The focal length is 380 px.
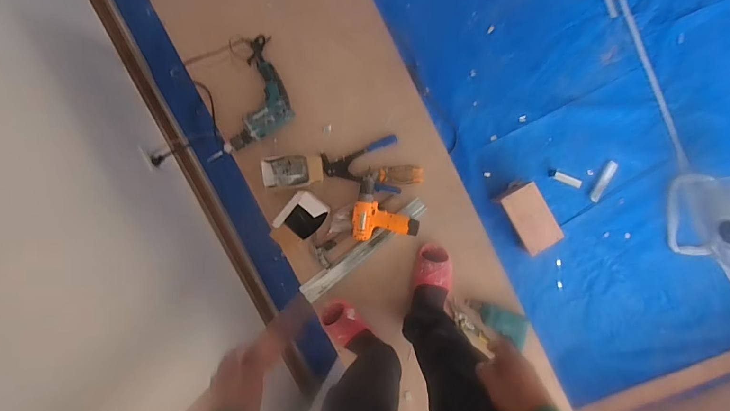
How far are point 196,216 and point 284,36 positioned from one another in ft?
2.716

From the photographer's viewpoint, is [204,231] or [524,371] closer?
[524,371]

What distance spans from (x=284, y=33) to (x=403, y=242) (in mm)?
708

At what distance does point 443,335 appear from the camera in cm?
82.6

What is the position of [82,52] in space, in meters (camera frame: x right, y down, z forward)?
(-1.005, -0.543, 1.398)

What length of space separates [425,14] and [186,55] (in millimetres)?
1083

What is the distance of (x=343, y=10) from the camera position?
1.088m

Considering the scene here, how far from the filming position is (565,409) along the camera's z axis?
1.125 m

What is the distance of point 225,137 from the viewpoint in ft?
3.747

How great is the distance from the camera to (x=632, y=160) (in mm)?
1730

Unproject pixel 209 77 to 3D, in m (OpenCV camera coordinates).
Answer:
(-0.444, -0.367, 1.109)

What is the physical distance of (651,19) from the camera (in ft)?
5.401

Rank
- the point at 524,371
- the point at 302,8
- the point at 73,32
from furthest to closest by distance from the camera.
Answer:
the point at 73,32 > the point at 302,8 > the point at 524,371

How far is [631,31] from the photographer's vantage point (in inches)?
65.48

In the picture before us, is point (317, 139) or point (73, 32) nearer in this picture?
point (317, 139)

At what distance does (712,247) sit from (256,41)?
6.541ft

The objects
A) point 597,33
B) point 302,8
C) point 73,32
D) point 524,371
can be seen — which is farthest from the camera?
point 597,33

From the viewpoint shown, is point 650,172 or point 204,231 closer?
point 204,231

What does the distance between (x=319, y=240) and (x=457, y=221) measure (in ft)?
1.436

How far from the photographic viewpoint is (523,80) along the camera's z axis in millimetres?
1706

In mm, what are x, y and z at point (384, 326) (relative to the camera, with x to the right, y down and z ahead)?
(61, 375, 1162)

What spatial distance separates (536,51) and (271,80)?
48.61 inches

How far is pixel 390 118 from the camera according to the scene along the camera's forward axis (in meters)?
1.113
